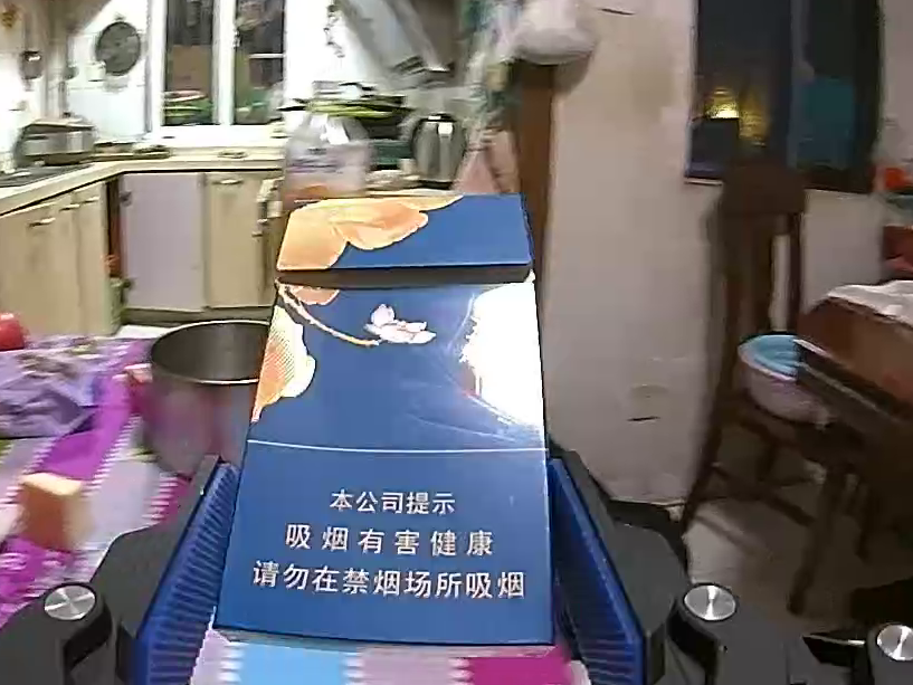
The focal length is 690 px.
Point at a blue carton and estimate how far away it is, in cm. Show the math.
Position in the image: (395, 456)
Endpoints: (255, 412), (542, 422)
Span in pixels = √((542 - 255)² + (422 - 412)²) = 287 px
True span ≈ 5.1 cm
Distance = focal length × true span / span in pixels = 690 × 5.1 / 287 = 12.3 cm
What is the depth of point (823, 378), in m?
0.770
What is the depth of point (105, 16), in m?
3.128
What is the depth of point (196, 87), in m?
3.433
